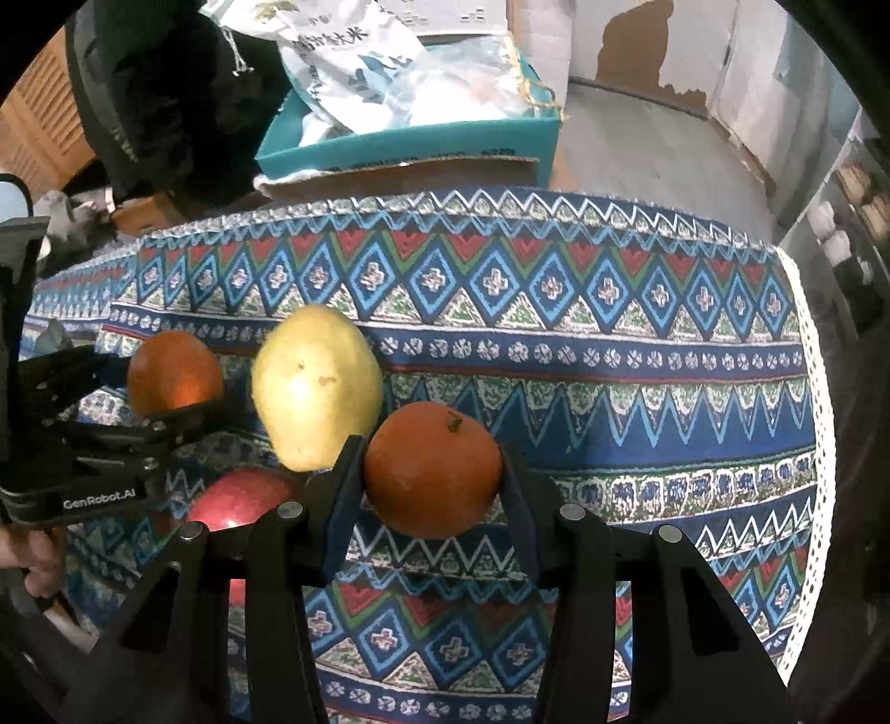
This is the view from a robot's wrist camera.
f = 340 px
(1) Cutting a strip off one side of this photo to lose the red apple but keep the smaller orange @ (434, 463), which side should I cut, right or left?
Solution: left
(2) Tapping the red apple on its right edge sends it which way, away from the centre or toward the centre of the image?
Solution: away from the centre
